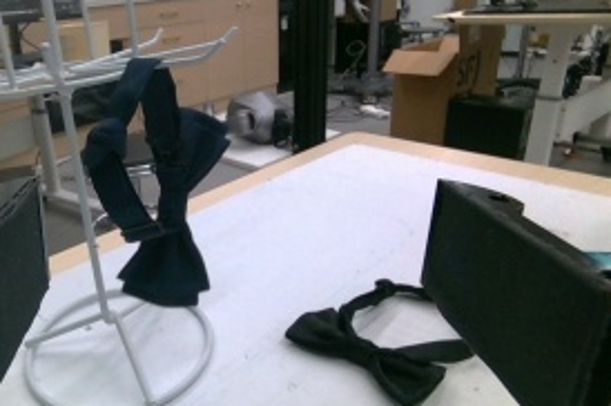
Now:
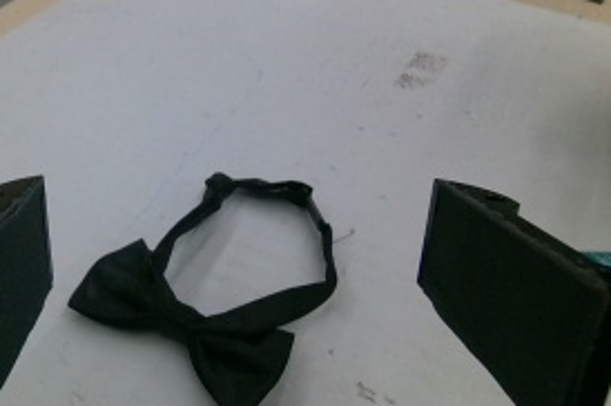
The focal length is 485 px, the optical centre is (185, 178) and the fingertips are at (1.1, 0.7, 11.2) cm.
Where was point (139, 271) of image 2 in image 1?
[332, 320]
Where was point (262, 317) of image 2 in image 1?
[419, 353]
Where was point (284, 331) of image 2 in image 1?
[436, 365]
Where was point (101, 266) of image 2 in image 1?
[305, 317]
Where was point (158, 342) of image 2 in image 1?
[347, 364]
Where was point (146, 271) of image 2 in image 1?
[337, 319]
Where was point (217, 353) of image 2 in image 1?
[389, 365]
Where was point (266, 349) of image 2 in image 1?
[424, 369]
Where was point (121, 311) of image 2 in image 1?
[322, 340]
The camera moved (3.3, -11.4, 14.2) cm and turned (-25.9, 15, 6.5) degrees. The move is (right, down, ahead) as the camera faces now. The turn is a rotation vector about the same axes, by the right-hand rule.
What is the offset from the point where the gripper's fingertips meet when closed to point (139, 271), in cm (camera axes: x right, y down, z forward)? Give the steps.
In image 1: (332, 320)
Lens distortion: small
With the camera's turn undone = (332, 320) rotated by (25.9, -15, -6.5) degrees = (199, 85)
Shift in y = 85 - 271 = -186 px
Pixels from centre = 85 - 178 = -93 px
Depth = (focal length × move down - pixels from centre × move ahead) / shift = (485 × (-11.4) - (-93) × 14.2) / (-186) = (-5529 - (-1320.6)) / (-186) = -4208.4 / (-186) = 22.6 cm
Right of the camera = (x - centre x) × depth / focal length = (139 - 185) × 22.6 / 485 = -2.1 cm
Down from the camera = (y - centre y) × depth / focal length = (271 - 178) × 22.6 / 485 = 4.3 cm
From the fingertips = (right, down, depth) - fingertips = (-2.1, 4.3, 22.6) - (1.1, 0.7, 11.2) = (-3.2, 3.6, 11.4) cm
Is that point where the fingertips would close? no
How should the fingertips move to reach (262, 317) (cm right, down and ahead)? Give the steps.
In image 1: (419, 353)
Lens distortion: small
With the camera's turn undone = (419, 353) rotated by (25.9, -15, -6.5) degrees = (273, 104)
Shift in y = 104 - 317 = -213 px
Pixels from centre = 104 - 178 = -74 px
Depth = (focal length × move down - pixels from centre × move ahead) / shift = (485 × (-11.4) - (-74) × 14.2) / (-213) = (-5529 - (-1050.8)) / (-213) = -4478.2 / (-213) = 21.0 cm
Right of the camera = (x - centre x) × depth / focal length = (262 - 185) × 21.0 / 485 = 3.3 cm
Down from the camera = (y - centre y) × depth / focal length = (317 - 178) × 21.0 / 485 = 6.0 cm
From the fingertips = (right, down, depth) - fingertips = (3.3, 6.0, 21.0) - (1.1, 0.7, 11.2) = (2.2, 5.3, 9.8) cm
Is that point where the fingertips would close? no
